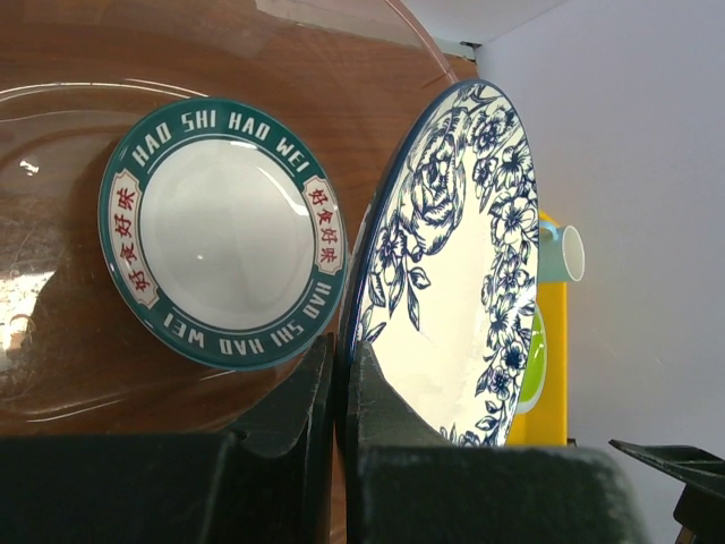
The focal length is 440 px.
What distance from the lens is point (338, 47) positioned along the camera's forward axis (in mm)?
487

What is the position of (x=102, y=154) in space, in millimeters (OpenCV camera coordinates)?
(-185, -84, 303)

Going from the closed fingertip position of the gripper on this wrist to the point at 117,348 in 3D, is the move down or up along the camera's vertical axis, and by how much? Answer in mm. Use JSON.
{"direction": "down", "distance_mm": 25}

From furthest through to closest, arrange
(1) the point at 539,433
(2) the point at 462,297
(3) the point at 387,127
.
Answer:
(1) the point at 539,433
(3) the point at 387,127
(2) the point at 462,297

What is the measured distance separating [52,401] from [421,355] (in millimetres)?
234

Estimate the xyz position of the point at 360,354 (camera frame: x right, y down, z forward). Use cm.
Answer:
(-0.2, 2.2, 12.3)

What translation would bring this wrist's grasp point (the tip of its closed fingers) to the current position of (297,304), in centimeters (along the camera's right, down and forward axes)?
(-5.1, -0.1, 21.5)

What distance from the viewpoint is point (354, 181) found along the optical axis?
481 mm

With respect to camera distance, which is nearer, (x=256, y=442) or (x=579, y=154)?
(x=256, y=442)

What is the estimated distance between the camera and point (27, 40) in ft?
0.842

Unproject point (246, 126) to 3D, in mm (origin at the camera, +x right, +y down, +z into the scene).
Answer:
(-97, -117, 347)

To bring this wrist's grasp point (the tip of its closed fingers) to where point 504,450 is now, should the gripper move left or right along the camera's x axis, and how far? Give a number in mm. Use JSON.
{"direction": "right", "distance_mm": 18}

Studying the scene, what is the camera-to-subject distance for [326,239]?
15.43 inches

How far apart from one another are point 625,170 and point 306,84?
1.657 feet

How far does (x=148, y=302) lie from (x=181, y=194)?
0.078 meters

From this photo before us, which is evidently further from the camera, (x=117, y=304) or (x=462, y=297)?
(x=117, y=304)

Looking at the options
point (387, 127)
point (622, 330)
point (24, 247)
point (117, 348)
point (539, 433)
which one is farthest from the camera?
point (622, 330)

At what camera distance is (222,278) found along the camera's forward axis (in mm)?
317

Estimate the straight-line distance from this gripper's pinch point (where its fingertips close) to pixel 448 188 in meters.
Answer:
0.090

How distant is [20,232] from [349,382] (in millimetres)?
270

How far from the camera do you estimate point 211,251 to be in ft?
1.018

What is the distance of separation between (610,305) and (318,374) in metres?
0.741

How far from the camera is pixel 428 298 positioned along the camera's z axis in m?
0.195

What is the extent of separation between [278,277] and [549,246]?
16.93 inches

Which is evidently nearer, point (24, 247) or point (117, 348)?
point (24, 247)

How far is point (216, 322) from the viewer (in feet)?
1.026

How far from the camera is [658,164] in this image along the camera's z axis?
63.6cm
